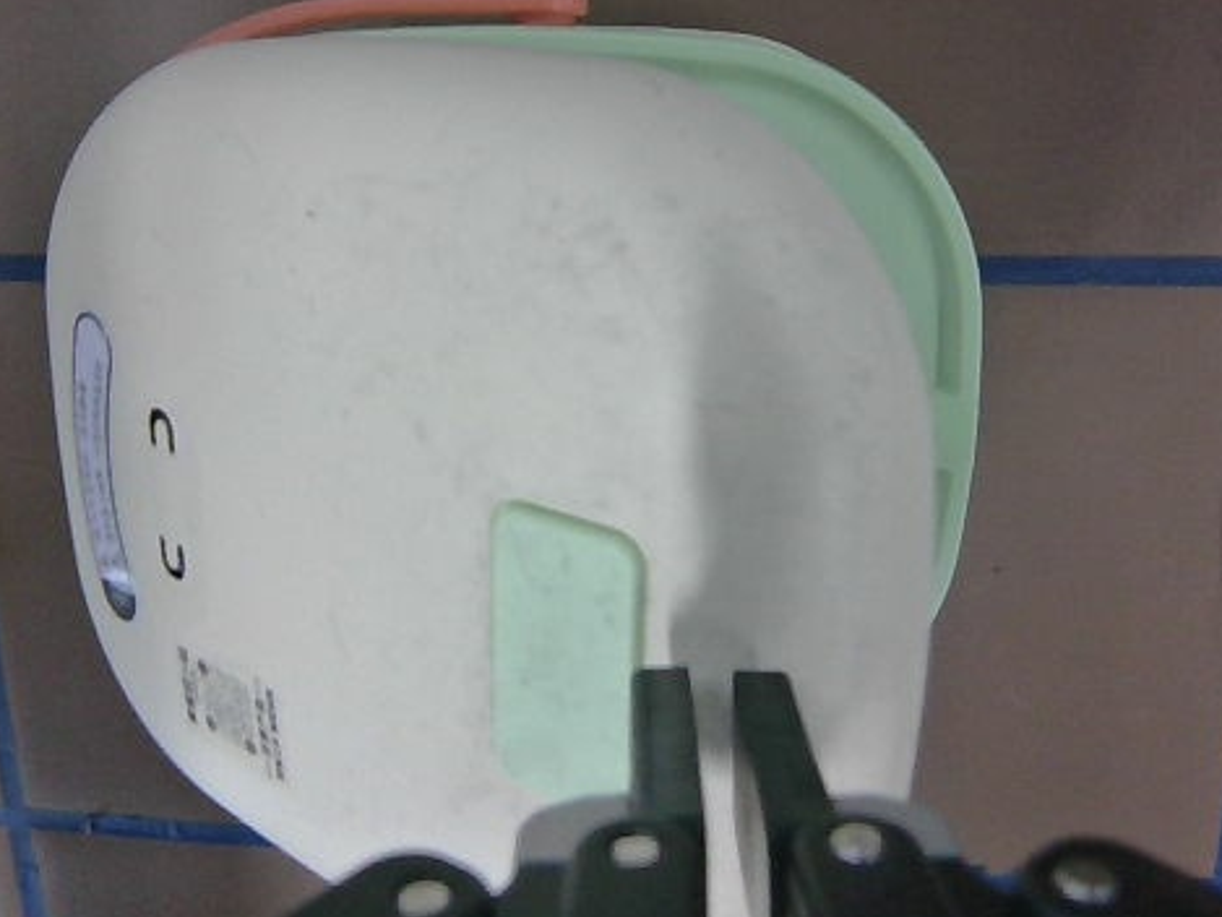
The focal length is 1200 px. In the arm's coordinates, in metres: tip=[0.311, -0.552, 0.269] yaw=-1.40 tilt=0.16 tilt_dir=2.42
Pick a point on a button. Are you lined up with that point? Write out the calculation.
Button: pixel (566, 636)
Where the gripper would land: (719, 676)
Offset right in the picture: about -0.025 m
Offset up in the picture: about -0.001 m
Picture right, in the arm's axes = (cos(yaw), sin(yaw)) = (cos(-1.40), sin(-1.40)) = (0.170, -0.985)
Picture up, in the arm's axes = (-sin(yaw), cos(yaw)) = (0.985, 0.170)
Move = offset right * picture right + offset up * picture up = -0.025 * (0.170, -0.985) + (-0.001) * (0.985, 0.170) = (-0.005, 0.024) m
Goal = tip + move = (0.311, -0.552) + (-0.005, 0.024) = (0.306, -0.528) m
Length of the move = sqrt((-0.005)^2 + 0.024^2) = 0.025 m
Lined up (within 0.02 m)? 0.025 >= 0.02, so no
